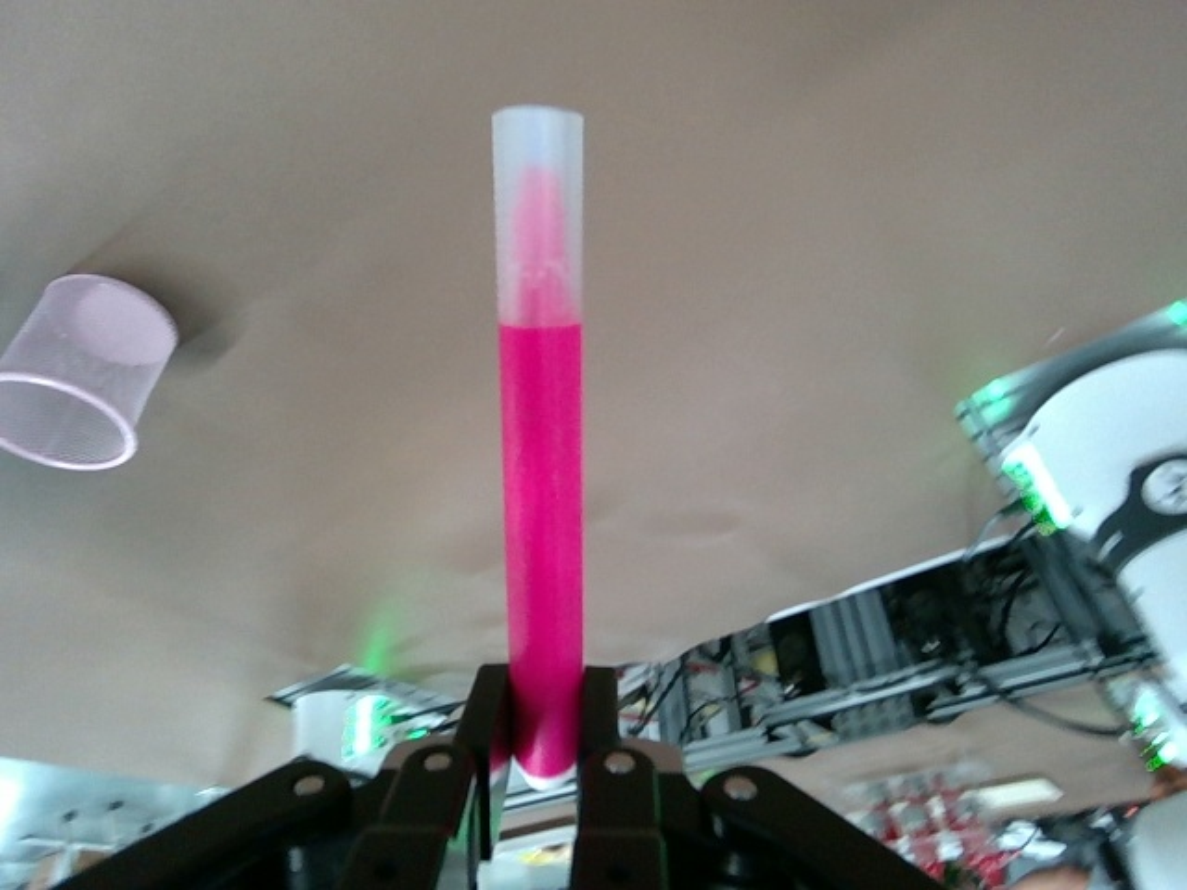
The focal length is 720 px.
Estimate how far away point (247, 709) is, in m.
1.116
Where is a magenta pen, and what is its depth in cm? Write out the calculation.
Position in the image: (540, 464)
Opposite edges: (536, 789), (538, 106)
Span in the image = √((538 − 536)² + (789 − 106)²) = 683 px
Physical span ≈ 12.4 cm
Depth = focal length × physical span ÷ span in the image = 720 × 12.4 ÷ 683 = 13.1 cm
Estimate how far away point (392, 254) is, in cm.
46.2
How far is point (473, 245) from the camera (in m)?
0.458
